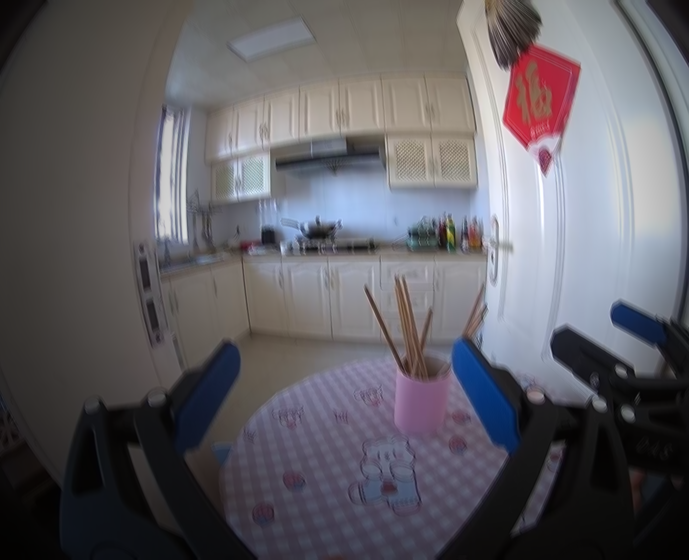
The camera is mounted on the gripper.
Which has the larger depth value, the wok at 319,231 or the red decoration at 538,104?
The more distant is the wok.

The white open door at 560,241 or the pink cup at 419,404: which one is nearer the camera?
The pink cup sits closer.

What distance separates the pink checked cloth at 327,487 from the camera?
It's about 24.0 centimetres away.

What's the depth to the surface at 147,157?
Estimated at 26.1 centimetres.

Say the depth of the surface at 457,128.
Its depth is about 178.1 centimetres.

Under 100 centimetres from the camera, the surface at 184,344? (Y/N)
N.

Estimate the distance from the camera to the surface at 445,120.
Its depth is about 179.2 centimetres.

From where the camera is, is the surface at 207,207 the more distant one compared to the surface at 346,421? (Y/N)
Y.

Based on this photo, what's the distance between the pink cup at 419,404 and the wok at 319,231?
Looks like 202.4 centimetres.

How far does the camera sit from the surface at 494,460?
That's 24.2 centimetres.

